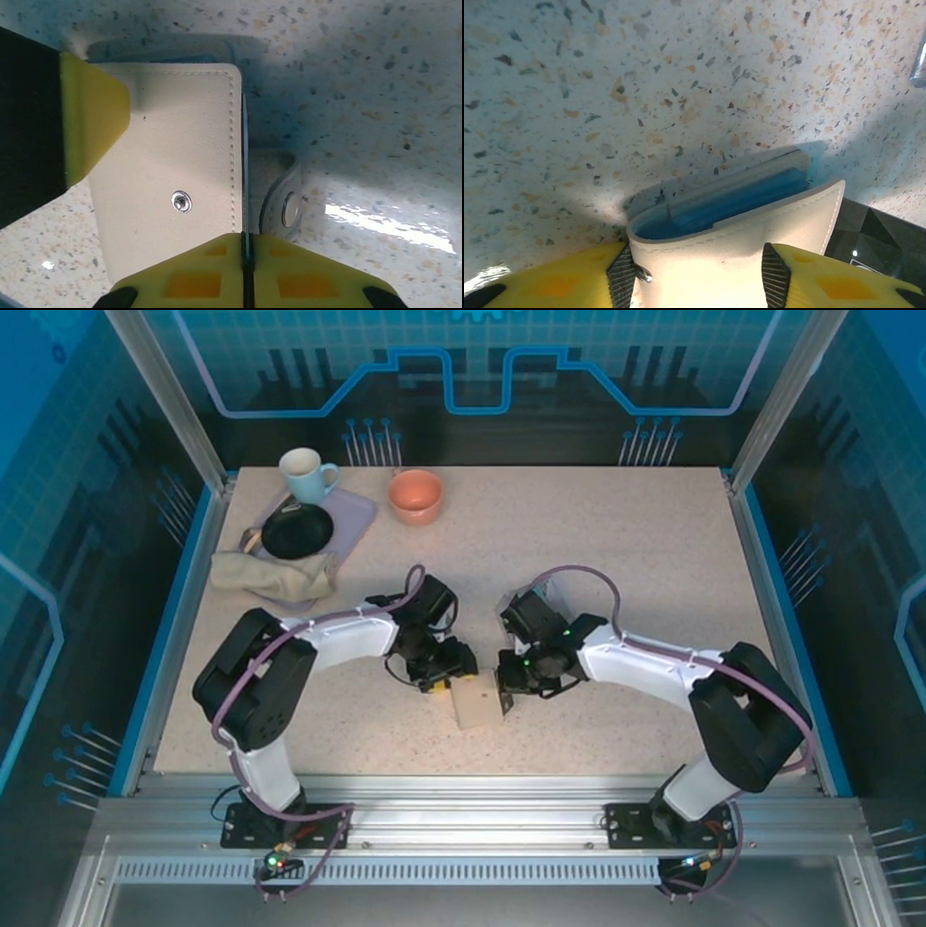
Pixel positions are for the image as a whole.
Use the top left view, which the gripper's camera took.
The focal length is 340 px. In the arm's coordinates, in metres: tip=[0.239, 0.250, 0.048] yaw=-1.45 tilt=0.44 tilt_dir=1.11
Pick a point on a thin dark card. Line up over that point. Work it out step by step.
Thin dark card: at (244, 175)
Spot straight below the gripper: (269, 220)
Gap right in the image ≈ -0.009 m
Gap up in the image ≈ 0.014 m
Image right, in the arm's axes = (cos(yaw), sin(yaw)) = (cos(-1.45), sin(-1.45)) = (0.121, -0.993)
Image up, in the arm's axes = (-sin(yaw), cos(yaw)) = (0.993, 0.121)
Move = gap right × image right + gap up × image up = -0.009 × (0.121, -0.993) + 0.014 × (0.993, 0.121) = (0.013, 0.011) m
New position = tip + move = (0.239, 0.250) + (0.013, 0.011) = (0.252, 0.261) m
Distance to move = √(0.013² + 0.011²) = 0.017 m
Lined up before the move (within 0.02 m)? 0.017 < 0.02, so yes
